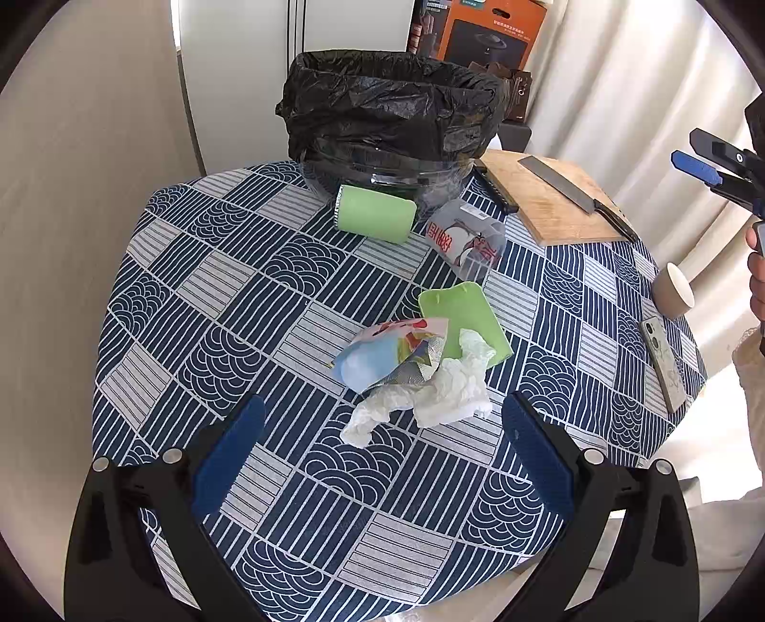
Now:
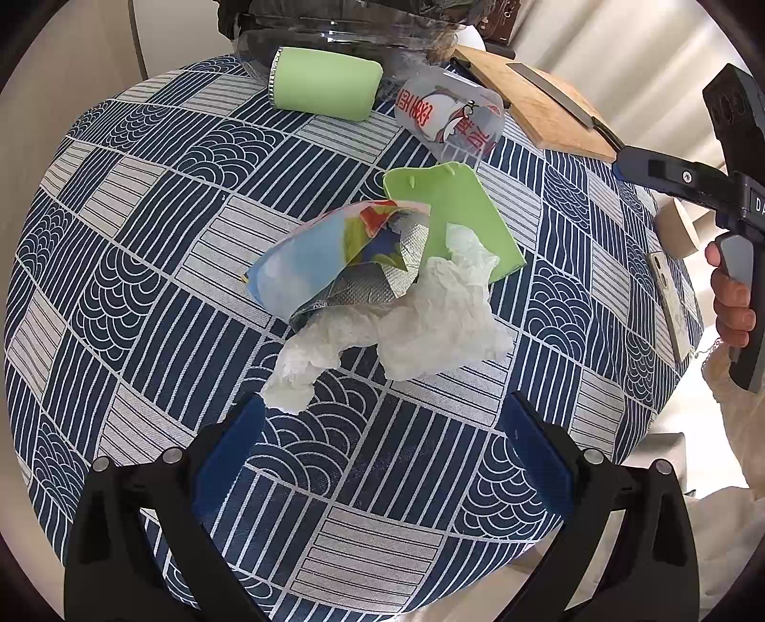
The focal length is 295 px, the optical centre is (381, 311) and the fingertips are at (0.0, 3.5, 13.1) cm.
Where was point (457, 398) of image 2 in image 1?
[465, 444]
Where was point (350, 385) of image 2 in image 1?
[394, 434]
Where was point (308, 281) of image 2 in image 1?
[375, 371]
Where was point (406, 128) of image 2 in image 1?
[434, 248]
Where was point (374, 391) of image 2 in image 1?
[409, 438]
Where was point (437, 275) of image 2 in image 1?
[448, 368]
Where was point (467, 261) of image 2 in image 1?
[472, 354]
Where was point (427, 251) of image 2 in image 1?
[445, 351]
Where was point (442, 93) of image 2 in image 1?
[459, 225]
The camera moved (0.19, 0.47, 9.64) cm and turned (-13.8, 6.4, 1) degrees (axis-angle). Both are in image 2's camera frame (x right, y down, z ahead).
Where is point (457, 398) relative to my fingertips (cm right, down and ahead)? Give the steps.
In image 1: (465, 444)
Lens distortion: too large to triangulate
Depth ≈ 17.0 cm
Right of the camera ≈ 4.6 cm
Down from the camera ≈ 5.3 cm
From the fingertips = (right, down, depth) − fingertips = (4.6, 5.3, 17.0) − (0.0, 3.5, 13.1) = (4.6, 1.8, 3.9) cm
If I closed now, would that point be between the fingertips? no
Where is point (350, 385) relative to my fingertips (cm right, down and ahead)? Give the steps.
In image 1: (394, 434)
Lens distortion: too large to triangulate
Depth ≈ 16.0 cm
Right of the camera = (x − centre x) × depth / focal length = (350 − 381) × 16.0 / 295 = -1.7 cm
Down from the camera = (y − centre y) × depth / focal length = (385 − 311) × 16.0 / 295 = 4.0 cm
From the fingertips = (right, down, depth) − fingertips = (-1.7, 4.0, 16.0) − (0.0, 3.5, 13.1) = (-1.7, 0.5, 2.9) cm
If I closed now, would that point be between the fingertips? no
